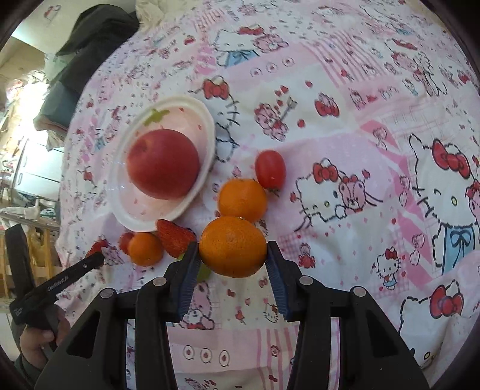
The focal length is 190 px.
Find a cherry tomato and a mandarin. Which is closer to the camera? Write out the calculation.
Cherry tomato: at (270, 169), depth ≈ 15.6 cm
Mandarin: at (232, 246), depth ≈ 10.2 cm
Comparison: 10.2 < 15.6
Closer to the camera: mandarin
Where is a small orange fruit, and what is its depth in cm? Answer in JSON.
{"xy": [146, 249], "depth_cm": 18.9}
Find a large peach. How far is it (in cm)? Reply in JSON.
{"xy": [164, 164], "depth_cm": 17.0}
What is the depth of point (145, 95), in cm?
28.6
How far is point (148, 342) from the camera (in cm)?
4.2
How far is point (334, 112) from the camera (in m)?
0.154
